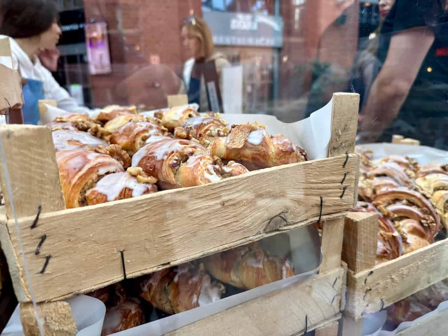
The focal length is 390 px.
Range to the glazed pastry @ (256,148) in centimetres? No need to be exact. Answer: 49 cm.
What depth would a depth sensor at the camera report for the wooden plank @ (343,123) in centimetres? No need to be exact. Answer: 48 cm.
please estimate depth for the spot at (308,239)
[centimetres] No need to be exact. Answer: 54 cm.
For this image, determine the depth of the spot at (77,160). [centimetres] No need to be exact. Answer: 44 cm.
Camera distance of the spot at (29,284) in centimetres? No need to be exact. Answer: 37 cm.
how far is the glazed pastry @ (256,148) from the wooden plank @ (343,123) in real life
[centimetres] No need to be exact. Answer: 11 cm.
